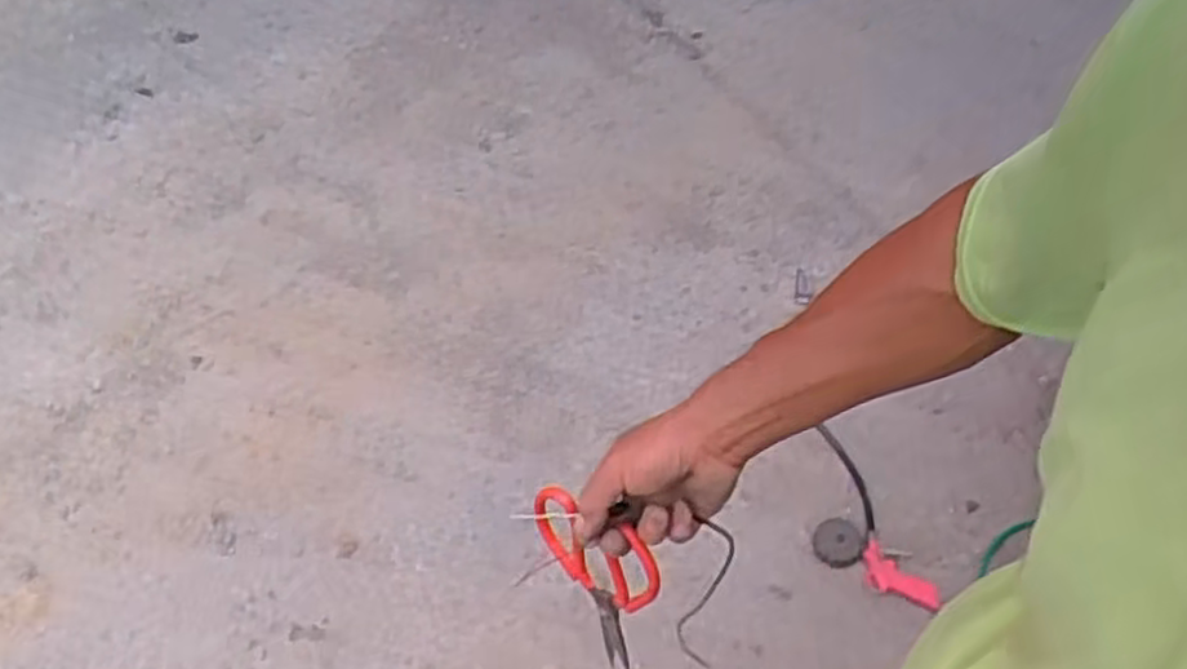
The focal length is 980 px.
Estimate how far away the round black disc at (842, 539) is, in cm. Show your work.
Opposite edges: (811, 542), (866, 542)
Actual size ~ 8.7 cm
Apparent size = 866 - 811 = 55 px
Depth = focal length * actual size / apparent size = 980 * 8.7 / 55 = 155.0 cm
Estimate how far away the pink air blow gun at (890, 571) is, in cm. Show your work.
Opposite edges: (864, 550), (937, 610)
Actual size ~ 14.6 cm
Apparent size = sqrt((937 - 864)**2 + (610 - 550)**2) = 94 px
Depth = focal length * actual size / apparent size = 980 * 14.6 / 94 = 152.2 cm
